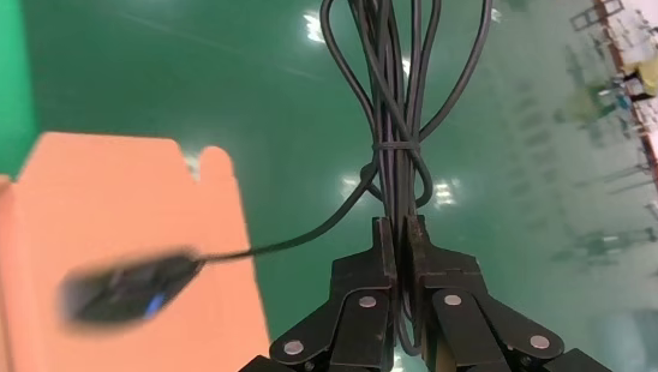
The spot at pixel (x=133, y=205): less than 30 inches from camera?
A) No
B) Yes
B
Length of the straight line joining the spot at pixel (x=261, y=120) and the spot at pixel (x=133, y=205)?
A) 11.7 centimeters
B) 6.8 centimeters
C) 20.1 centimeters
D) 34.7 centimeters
D
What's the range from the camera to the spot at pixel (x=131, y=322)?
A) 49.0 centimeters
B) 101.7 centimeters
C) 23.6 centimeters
A
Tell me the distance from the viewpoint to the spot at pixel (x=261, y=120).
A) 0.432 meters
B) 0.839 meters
B
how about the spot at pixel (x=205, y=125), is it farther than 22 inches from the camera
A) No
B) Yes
B
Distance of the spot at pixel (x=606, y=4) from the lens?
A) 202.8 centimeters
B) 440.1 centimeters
B
